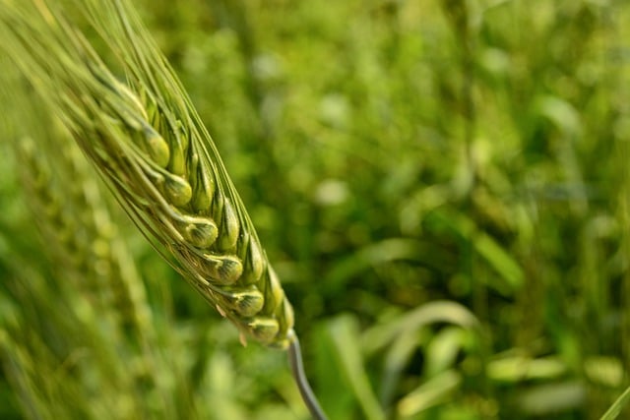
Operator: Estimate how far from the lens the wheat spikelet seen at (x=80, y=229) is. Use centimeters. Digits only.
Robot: 27.0
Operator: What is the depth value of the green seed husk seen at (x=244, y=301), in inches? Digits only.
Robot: 7.2
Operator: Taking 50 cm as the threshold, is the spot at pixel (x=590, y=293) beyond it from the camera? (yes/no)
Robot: no
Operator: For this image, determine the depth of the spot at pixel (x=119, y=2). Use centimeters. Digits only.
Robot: 16.7
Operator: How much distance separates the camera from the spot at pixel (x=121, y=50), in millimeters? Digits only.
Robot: 172
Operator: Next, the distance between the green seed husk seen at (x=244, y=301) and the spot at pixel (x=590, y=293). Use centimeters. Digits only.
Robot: 15.5
